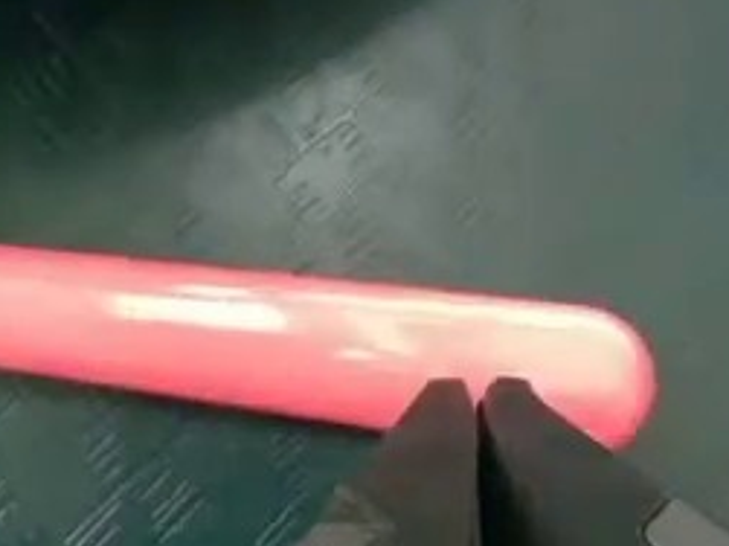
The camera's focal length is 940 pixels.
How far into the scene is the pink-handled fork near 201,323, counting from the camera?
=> It's about 11.1 cm away.
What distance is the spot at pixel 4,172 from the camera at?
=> 12.0 cm.
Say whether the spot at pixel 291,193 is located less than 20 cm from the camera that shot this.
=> yes
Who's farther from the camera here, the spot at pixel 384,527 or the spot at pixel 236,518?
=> the spot at pixel 236,518
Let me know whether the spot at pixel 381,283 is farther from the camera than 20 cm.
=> no
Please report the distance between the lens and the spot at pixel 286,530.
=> Roughly 11.8 cm from the viewpoint.
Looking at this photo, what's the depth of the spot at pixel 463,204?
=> The spot at pixel 463,204 sits about 12.7 cm away.
